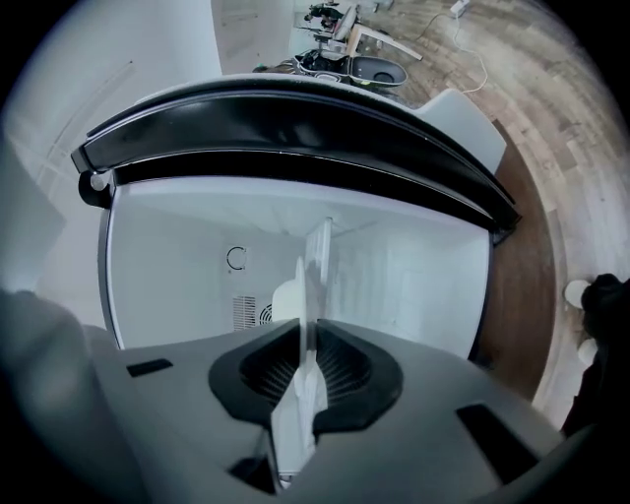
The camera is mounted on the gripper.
depth to pixel [251, 249]:
28 centimetres
nearer of pixel [229, 182] and pixel [425, 219]:
pixel [229, 182]
pixel [306, 179] distance to camera:
9 centimetres
pixel [378, 275] z distance from camera:
33 centimetres
pixel [343, 356] compared to pixel [436, 288], nearer:
pixel [343, 356]
